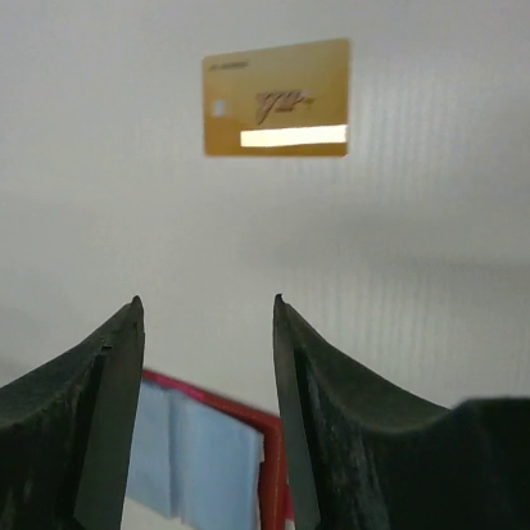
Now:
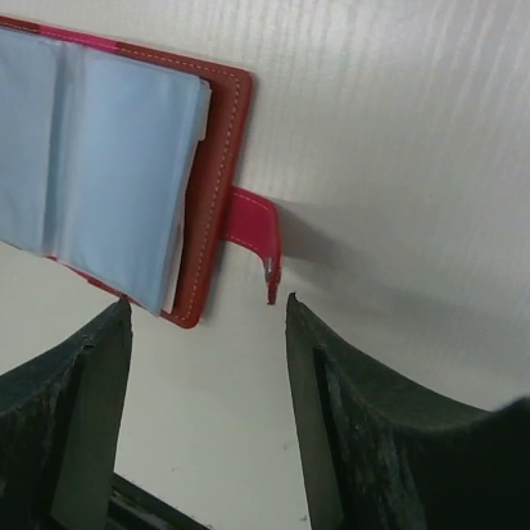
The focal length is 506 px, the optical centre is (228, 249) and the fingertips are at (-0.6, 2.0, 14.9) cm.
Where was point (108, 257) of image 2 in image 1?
[215, 527]
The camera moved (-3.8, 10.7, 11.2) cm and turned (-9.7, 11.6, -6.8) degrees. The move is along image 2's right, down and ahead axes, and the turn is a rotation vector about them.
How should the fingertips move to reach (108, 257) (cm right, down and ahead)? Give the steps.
Match in image 1: (215, 527)
Lens distortion: small
Corrected for the turn = (215, 527) rotated by (9.7, -11.6, 6.8) degrees = (88, 421)
Shift in y = 421 − 257 = 164 px
Pixels from centre = 421 − 249 = 172 px
Depth = (focal length × move down − pixels from centre × move ahead) ÷ shift = (506 × 10.7 − 172 × 11.2) ÷ 164 = (5414.2 − 1926.4) ÷ 164 = 3487.8 ÷ 164 = 21.3 cm
Right of the camera = (x − centre x) × depth ÷ focal length = (108 − 228) × 21.3 ÷ 506 = -5.1 cm
Down from the camera = (y − centre y) × depth ÷ focal length = (257 − 249) × 21.3 ÷ 506 = 0.3 cm
From the fingertips = (right, down, depth) − fingertips = (-5.1, 0.3, 21.3) − (-0.6, 2.0, 14.9) = (-4.5, -1.7, 6.4) cm
Between the fingers? no
